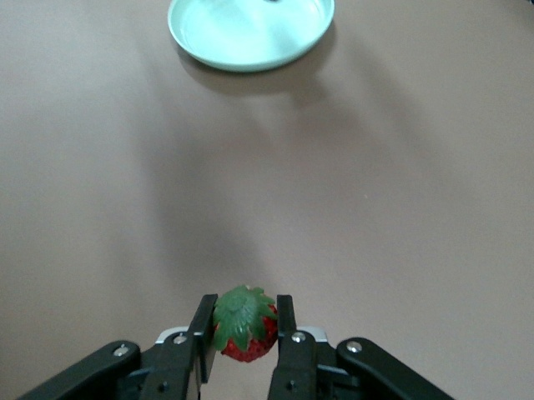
The mint-green plate is how far from the camera?
38.4 centimetres
distance from camera to the red strawberry?
12.8 centimetres
How wide is the red strawberry where the fingers would close on it?
2.7 centimetres
